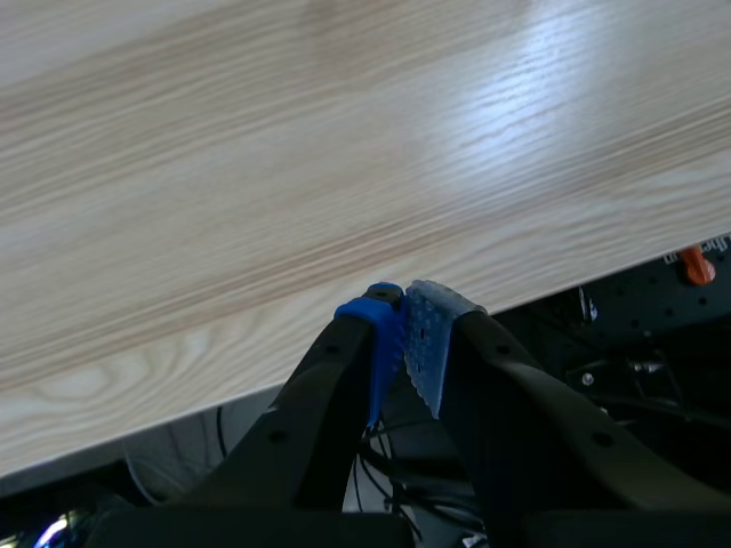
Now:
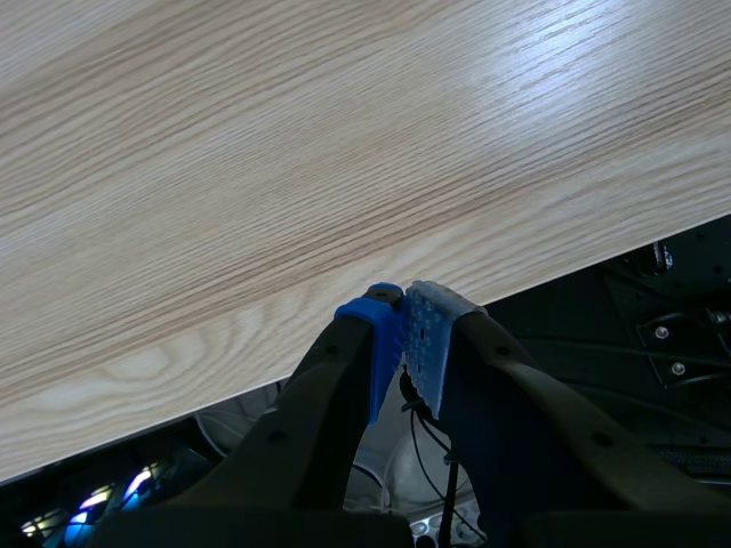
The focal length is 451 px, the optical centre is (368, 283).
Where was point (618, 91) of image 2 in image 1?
[540, 156]
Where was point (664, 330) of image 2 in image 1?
[589, 377]
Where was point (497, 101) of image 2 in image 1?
[439, 155]
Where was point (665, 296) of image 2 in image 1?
[591, 345]
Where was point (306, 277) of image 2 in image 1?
[255, 304]
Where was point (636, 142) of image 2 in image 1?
[555, 199]
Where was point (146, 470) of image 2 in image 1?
[63, 519]
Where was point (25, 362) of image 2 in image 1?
out of view
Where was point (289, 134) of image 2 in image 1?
[249, 169]
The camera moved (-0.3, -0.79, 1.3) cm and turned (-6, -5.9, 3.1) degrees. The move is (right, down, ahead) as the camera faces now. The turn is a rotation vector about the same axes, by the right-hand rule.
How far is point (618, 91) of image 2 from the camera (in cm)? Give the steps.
In image 1: (540, 156)
Lens distortion: small
Without the rotation = (540, 156) rotated by (6, 5.9, -3.1) degrees = (594, 84)
Parallax in x = 594 - 618 = -24 px
Pixels from centre = 594 - 368 = 226 px
Depth = (focal length * move right - pixels from centre * move ahead) / parallax = (451 * (-0.3) - 226 * 1.3) / (-24) = (-135.3 - 293.8) / (-24) = -429.1 / (-24) = 17.9 cm
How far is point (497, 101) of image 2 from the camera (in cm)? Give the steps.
In image 1: (439, 155)
Lens distortion: small
Without the rotation = (439, 155) rotated by (6, 5.9, -3.1) degrees = (482, 94)
Parallax in x = 482 - 497 = -15 px
Pixels from centre = 482 - 368 = 114 px
Depth = (focal length * move right - pixels from centre * move ahead) / parallax = (451 * (-0.3) - 114 * 1.3) / (-15) = (-135.3 - 148.2) / (-15) = -283.5 / (-15) = 18.9 cm
